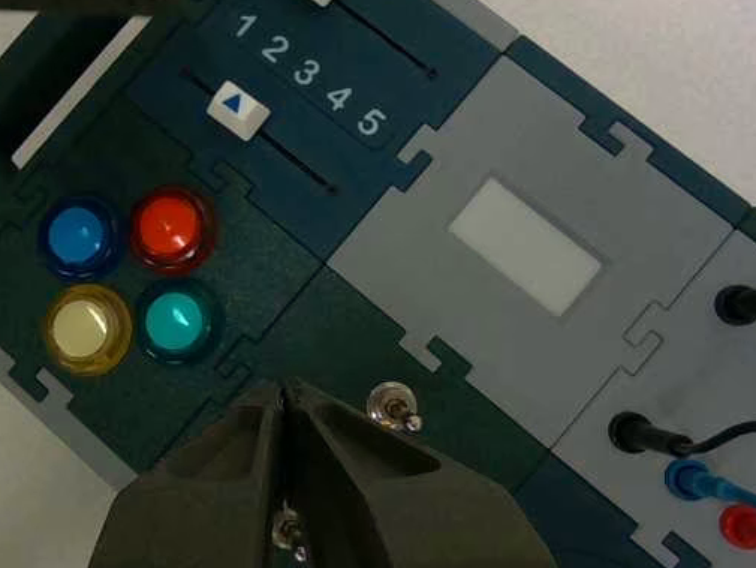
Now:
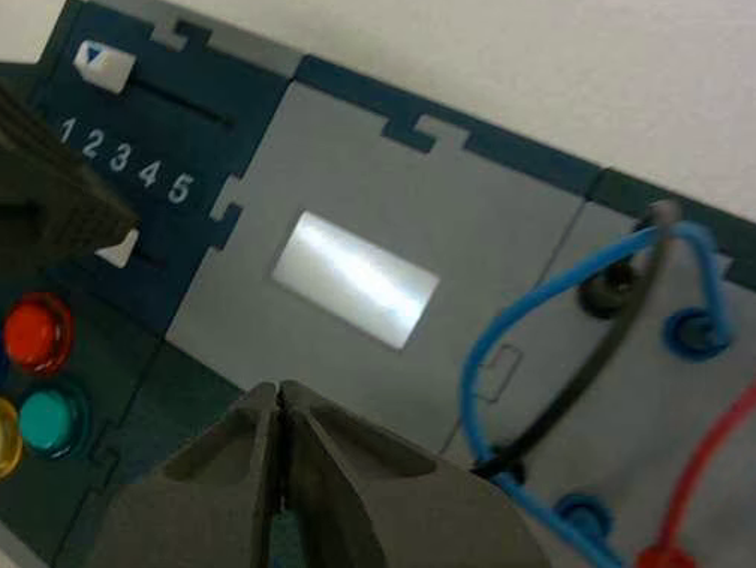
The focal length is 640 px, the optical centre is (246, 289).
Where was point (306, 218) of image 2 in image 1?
[491, 183]
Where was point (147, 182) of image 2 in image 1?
[334, 105]
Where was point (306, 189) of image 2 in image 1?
[498, 157]
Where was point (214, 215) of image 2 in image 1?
[402, 157]
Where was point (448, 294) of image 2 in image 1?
[609, 278]
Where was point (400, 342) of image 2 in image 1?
[560, 311]
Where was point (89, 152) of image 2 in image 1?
[268, 55]
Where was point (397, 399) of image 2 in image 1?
[550, 360]
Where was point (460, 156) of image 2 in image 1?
[642, 166]
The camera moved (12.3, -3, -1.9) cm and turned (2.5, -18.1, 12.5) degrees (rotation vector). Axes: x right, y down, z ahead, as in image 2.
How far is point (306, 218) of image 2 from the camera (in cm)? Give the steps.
Match in image 1: (491, 183)
Lens distortion: small
Without the rotation = (491, 183) rotated by (-2.5, 18.1, -12.5) degrees = (725, 110)
Disparity in x = 725 - 306 = 419 px
Pixels from centre = 725 - 246 = 479 px
Depth = (focal length * move right - pixels from centre * move ahead) / disparity = (640 * 12.3 - 479 * (-1.9)) / 419 = (7872 - (-910.1)) / 419 = 8782.1 / 419 = 21.0 cm
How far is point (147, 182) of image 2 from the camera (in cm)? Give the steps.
Match in image 1: (334, 105)
Lens distortion: small
Without the rotation = (334, 105) rotated by (-2.5, 18.1, -12.5) degrees = (508, 81)
Disparity in x = 508 - 147 = 361 px
Pixels from centre = 508 - 246 = 262 px
Depth = (focal length * move right - pixels from centre * move ahead) / disparity = (640 * 12.3 - 262 * (-1.9)) / 361 = (7872 - (-497.8)) / 361 = 8369.8 / 361 = 23.2 cm
